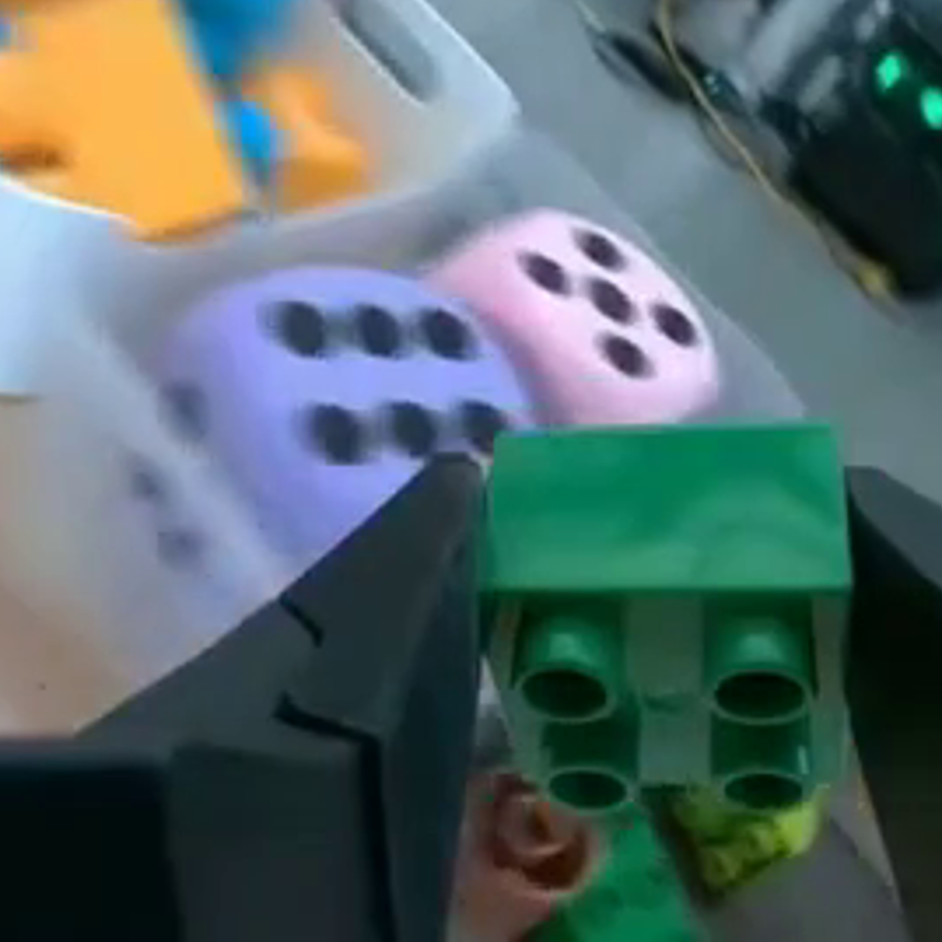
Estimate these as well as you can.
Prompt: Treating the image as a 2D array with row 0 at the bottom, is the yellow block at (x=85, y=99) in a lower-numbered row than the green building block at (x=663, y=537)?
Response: no

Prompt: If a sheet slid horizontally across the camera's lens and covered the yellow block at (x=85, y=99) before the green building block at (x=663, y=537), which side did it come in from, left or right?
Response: left

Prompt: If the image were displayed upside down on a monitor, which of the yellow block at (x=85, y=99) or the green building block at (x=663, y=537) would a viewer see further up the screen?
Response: the green building block

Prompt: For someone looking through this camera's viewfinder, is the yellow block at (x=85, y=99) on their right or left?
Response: left

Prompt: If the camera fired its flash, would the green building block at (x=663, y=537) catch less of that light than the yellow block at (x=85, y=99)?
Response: no

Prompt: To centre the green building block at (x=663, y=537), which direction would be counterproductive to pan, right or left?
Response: left

